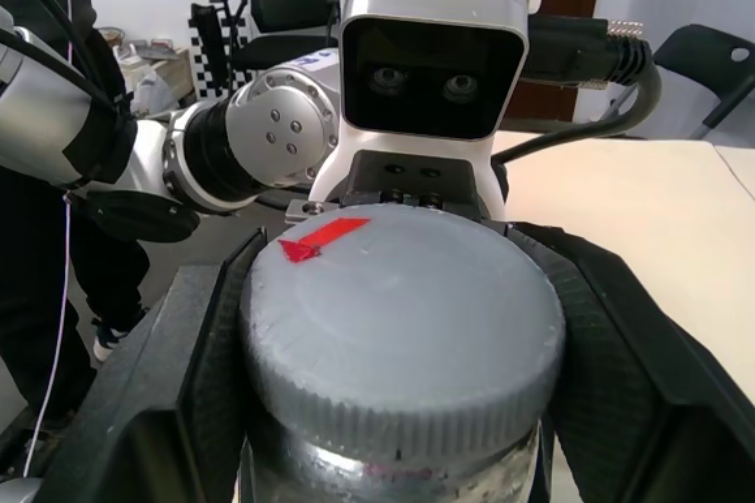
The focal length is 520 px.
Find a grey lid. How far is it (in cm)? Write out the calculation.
Pixel: (406, 344)
Endpoints: (244, 333), (564, 333)
Span in the image = 564 − 244 = 320 px
Real span ≈ 4.3 cm
Distance from the camera = focal length × real span / span in the image = 520 × 4.3 / 320 = 7.0 cm
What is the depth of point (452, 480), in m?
0.06
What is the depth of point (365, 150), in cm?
15.4
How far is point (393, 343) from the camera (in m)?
0.07
